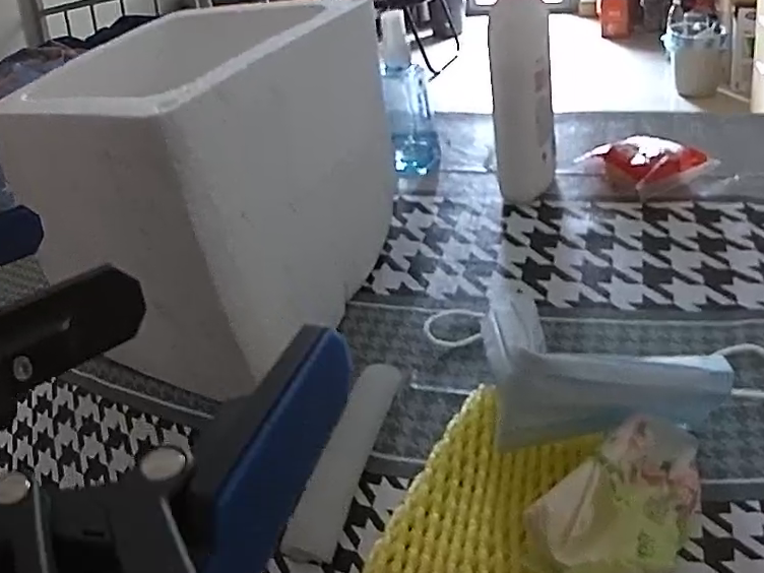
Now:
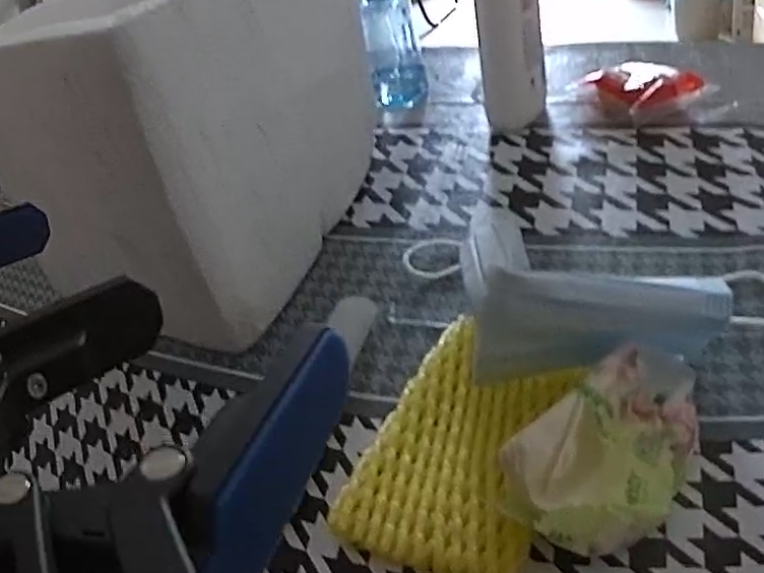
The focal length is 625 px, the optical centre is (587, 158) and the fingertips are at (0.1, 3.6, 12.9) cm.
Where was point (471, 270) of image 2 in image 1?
[494, 346]
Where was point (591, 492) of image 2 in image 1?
[605, 548]
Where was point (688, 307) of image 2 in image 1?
[692, 384]
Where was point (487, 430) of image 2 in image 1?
[508, 491]
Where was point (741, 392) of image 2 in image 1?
[738, 457]
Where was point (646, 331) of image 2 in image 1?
[654, 405]
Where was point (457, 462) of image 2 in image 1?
[482, 520]
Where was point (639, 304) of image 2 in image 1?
[648, 382]
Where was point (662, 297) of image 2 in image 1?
[669, 375]
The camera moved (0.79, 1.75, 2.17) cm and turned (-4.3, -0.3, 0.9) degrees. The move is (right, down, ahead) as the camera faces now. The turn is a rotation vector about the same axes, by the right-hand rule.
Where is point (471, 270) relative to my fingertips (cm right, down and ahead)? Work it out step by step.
Match in image 1: (494, 346)
Lens distortion: small
Corrected for the turn = (494, 346) rotated by (4.3, 0.3, -0.9) degrees = (502, 297)
Shift in x = 502 - 471 = 31 px
Pixels from centre = 502 - 587 = -85 px
Depth = (focal length · move right - pixels from centre · move ahead) / shift = (625 · 0.79 - (-85) · 2.17) / 31 = (493.75 - (-184.45)) / 31 = 678.2 / 31 = 21.9 cm
Right of the camera ≈ -4.2 cm
Down from the camera ≈ 4.0 cm
From the fingertips = (right, down, depth) - fingertips = (-4.2, 4.0, 21.9) - (0.1, 3.6, 12.9) = (-4.3, 0.4, 9.0) cm
Between the fingers? no
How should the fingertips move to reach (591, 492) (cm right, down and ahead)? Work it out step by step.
Match in image 1: (605, 548)
Lens distortion: too large to triangulate
Depth ≈ 16.4 cm
Right of the camera ≈ 0.1 cm
Down from the camera ≈ 9.8 cm
From the fingertips = (right, down, depth) - fingertips = (0.1, 9.8, 16.4) - (0.1, 3.6, 12.9) = (0.0, 6.2, 3.5) cm
Between the fingers? no
